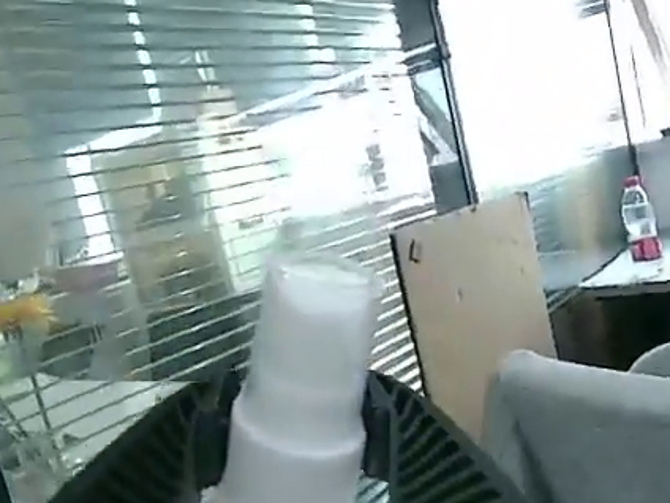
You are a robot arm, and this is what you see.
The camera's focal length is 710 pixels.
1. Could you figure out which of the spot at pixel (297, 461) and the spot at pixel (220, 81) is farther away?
spot at pixel (220, 81)
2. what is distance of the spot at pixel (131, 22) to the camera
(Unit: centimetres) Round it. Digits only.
104
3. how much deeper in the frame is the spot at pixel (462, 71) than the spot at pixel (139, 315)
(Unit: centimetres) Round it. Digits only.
81
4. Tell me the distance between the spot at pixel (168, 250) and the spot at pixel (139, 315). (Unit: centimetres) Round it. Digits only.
11
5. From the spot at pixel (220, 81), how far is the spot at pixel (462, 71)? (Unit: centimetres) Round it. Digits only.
81
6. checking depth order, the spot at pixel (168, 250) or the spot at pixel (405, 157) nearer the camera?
spot at pixel (168, 250)
